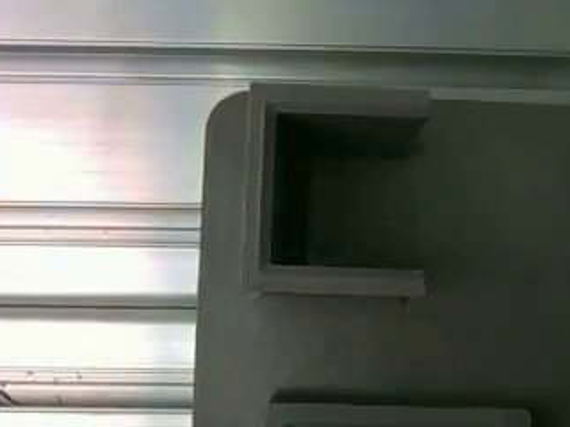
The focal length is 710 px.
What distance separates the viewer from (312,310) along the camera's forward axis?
0.539ft

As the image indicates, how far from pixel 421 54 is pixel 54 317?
11.1 cm

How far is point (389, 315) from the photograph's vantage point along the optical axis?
16.3 cm

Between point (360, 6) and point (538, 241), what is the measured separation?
7.3 centimetres

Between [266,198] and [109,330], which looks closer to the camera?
[266,198]

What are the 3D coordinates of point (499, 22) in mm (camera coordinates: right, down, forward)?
(54, -48, 175)

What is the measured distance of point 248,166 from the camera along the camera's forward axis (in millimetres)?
131

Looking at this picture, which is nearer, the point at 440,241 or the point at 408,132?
the point at 408,132

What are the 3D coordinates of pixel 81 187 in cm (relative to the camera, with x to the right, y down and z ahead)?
(-4.9, -0.6, 17.7)

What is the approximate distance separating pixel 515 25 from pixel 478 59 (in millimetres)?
13

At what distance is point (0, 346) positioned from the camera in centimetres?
17.5

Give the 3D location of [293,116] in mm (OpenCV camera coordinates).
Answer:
(2, -18, 134)

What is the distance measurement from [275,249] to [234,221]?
3.5cm

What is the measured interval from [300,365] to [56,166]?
76 mm

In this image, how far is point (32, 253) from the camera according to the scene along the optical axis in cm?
17.7

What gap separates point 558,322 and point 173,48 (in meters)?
0.115

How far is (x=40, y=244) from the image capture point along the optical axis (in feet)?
0.580

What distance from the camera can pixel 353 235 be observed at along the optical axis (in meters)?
0.166

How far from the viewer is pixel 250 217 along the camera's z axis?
129 millimetres

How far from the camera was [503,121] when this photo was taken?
166mm
